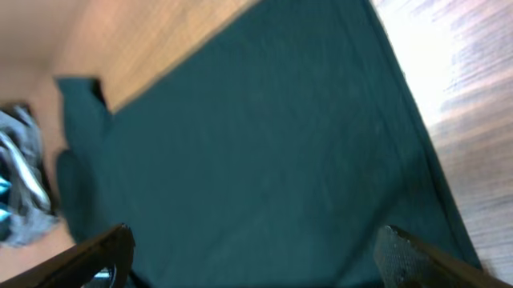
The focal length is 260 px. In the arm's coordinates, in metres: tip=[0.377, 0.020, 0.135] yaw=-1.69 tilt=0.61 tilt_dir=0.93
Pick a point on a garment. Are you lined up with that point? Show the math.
Garment: at (255, 165)
Where the gripper would land, going straight down: (344, 164)
Gap right in the picture ≈ -0.088 m
Gap up in the picture ≈ -0.012 m
Picture right, in the arm's axes = (cos(yaw), sin(yaw)) = (cos(-1.69), sin(-1.69)) = (-0.119, -0.993)
Picture up, in the arm's axes = (-sin(yaw), cos(yaw)) = (0.993, -0.119)
Move = gap right * picture right + gap up * picture up = -0.088 * (-0.119, -0.993) + (-0.012) * (0.993, -0.119) = (-0.001, 0.089) m
Goal = tip + move = (0.377, 0.020) + (-0.001, 0.089) = (0.376, 0.109) m
Distance to move = sqrt((-0.001)^2 + 0.089^2) = 0.089 m
Lined up (within 0.02 m)? 0.089 >= 0.02, so no
